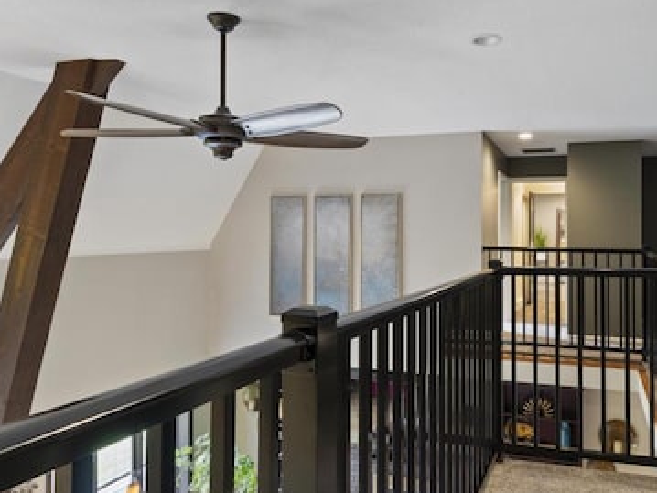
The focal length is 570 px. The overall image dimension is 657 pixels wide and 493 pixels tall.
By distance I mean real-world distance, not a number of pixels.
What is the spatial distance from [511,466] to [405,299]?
165cm

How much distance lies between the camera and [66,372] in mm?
5581

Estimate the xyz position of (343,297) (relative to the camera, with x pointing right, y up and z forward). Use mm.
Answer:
(196, -586, 6497)

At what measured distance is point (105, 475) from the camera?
6139 millimetres

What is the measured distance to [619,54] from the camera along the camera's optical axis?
322 centimetres

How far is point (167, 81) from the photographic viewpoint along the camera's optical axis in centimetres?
422

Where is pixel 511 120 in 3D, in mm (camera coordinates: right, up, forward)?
(1751, 1202, 5214)

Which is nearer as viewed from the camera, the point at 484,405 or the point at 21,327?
the point at 484,405

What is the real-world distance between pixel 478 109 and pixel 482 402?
3.06 m

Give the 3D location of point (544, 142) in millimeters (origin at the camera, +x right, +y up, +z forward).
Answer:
(2541, 1224, 6368)

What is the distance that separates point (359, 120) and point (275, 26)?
2.42 metres

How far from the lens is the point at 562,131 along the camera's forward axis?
564cm

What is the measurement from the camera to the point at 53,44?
11.4 ft

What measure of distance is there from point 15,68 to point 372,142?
3544 mm

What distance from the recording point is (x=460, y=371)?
210cm

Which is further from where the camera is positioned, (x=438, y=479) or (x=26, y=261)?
(x=26, y=261)

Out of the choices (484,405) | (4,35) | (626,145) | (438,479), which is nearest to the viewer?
(438,479)

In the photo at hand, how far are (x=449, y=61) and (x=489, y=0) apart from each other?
3.15 feet

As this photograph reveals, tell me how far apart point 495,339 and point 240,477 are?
3.45m

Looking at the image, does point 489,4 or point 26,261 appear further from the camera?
point 26,261

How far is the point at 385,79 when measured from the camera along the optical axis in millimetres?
4037

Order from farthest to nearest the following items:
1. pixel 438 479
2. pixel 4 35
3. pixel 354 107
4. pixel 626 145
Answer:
pixel 626 145 → pixel 354 107 → pixel 4 35 → pixel 438 479

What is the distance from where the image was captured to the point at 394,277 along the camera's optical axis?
6.24 meters
